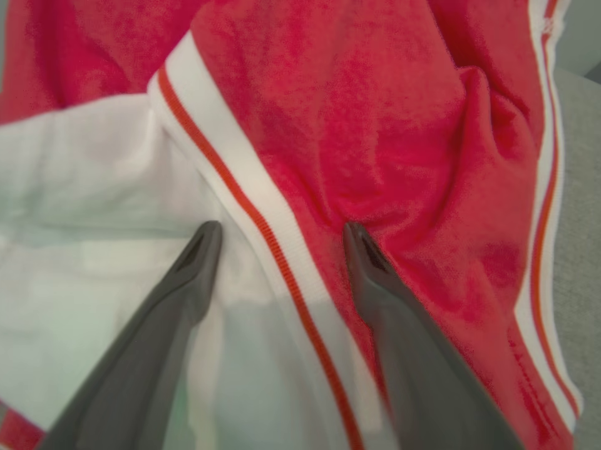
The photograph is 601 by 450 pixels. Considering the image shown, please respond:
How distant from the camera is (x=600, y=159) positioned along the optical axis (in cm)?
15.5

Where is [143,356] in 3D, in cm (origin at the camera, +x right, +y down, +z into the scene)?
(-3.3, 2.7, 6.1)

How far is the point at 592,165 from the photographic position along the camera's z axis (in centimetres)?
15.3

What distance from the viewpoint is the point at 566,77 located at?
179 mm

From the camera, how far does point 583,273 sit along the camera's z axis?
0.133 m

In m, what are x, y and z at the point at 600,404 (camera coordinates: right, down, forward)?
(0.110, 0.066, 0.117)

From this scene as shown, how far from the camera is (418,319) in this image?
0.072 meters

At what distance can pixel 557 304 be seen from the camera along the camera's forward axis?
127mm

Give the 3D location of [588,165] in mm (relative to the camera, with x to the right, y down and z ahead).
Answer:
(138, -28, 152)

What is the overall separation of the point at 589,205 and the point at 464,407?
13.9 cm

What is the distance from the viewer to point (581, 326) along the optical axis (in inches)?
4.93

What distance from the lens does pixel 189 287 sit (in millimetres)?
75

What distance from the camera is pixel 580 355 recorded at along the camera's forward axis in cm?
12.2
